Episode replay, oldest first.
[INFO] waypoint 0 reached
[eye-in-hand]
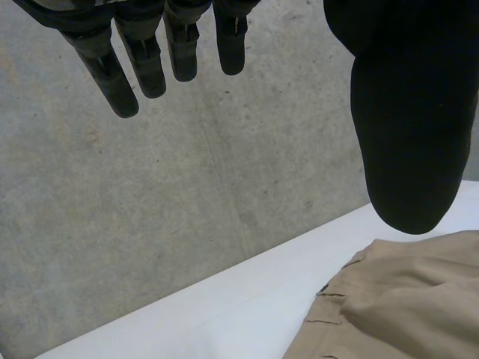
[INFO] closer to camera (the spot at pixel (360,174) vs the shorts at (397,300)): The shorts at (397,300).
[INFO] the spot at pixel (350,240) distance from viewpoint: 0.734m.
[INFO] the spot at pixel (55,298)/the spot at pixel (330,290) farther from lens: The spot at pixel (55,298).
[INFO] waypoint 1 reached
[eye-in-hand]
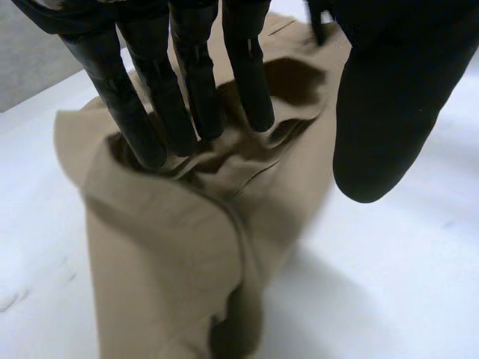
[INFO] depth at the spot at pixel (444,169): 0.367m.
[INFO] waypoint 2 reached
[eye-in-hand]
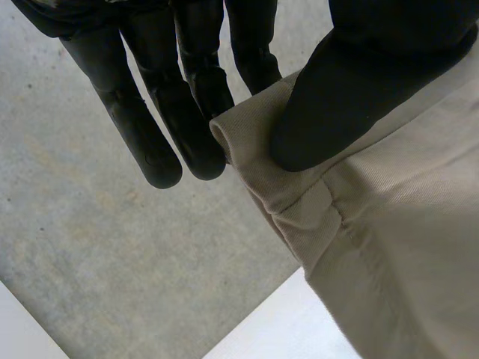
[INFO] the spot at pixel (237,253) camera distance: 0.739m.
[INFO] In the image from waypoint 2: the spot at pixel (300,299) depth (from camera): 0.646m.
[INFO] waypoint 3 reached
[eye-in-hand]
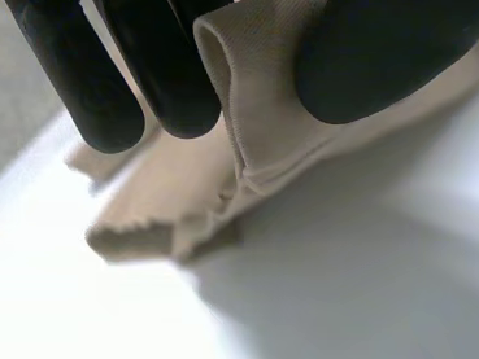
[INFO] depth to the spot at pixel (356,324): 0.268m.
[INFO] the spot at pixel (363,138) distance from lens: 0.345m.
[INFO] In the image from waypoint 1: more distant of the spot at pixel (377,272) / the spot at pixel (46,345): The spot at pixel (377,272).
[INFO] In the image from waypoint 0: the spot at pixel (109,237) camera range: 0.665m.
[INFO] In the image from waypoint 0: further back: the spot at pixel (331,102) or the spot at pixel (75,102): The spot at pixel (331,102).
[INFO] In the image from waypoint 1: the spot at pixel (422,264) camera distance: 0.290m.
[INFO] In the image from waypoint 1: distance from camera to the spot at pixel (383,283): 0.281m.
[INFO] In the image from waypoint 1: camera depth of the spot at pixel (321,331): 0.259m.
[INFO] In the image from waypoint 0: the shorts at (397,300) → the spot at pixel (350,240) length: 0.372m.
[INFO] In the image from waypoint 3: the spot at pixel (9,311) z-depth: 0.411m.
